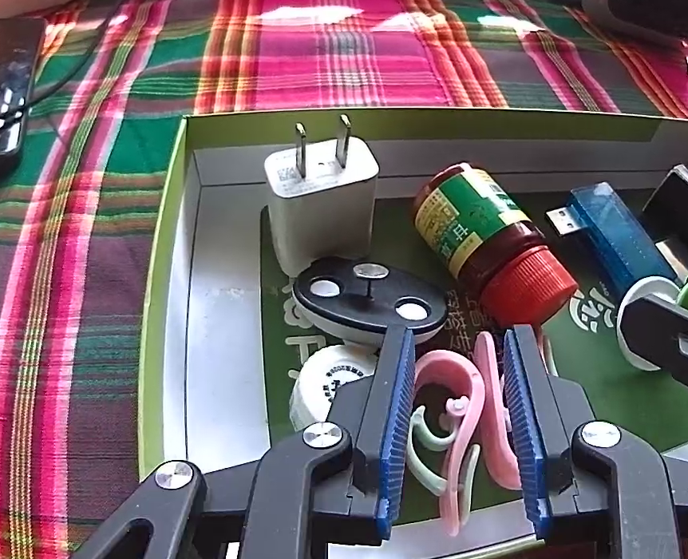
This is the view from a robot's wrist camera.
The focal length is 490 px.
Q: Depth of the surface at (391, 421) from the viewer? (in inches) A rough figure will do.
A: 3 inches.
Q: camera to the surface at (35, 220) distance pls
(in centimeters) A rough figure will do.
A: 18 centimeters.
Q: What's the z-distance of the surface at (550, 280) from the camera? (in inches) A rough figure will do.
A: 5 inches.
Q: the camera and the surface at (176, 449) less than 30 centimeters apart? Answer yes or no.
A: Yes.
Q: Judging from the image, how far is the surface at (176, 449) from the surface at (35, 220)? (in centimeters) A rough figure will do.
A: 12 centimeters.
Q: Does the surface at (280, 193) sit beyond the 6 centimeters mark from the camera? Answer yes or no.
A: Yes.
